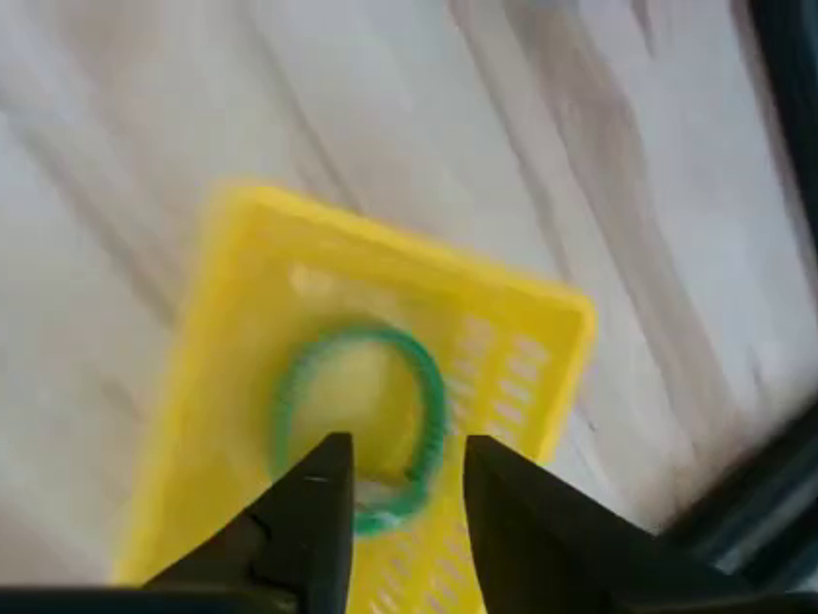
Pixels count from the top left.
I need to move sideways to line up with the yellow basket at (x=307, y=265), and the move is 2.5 cm left.
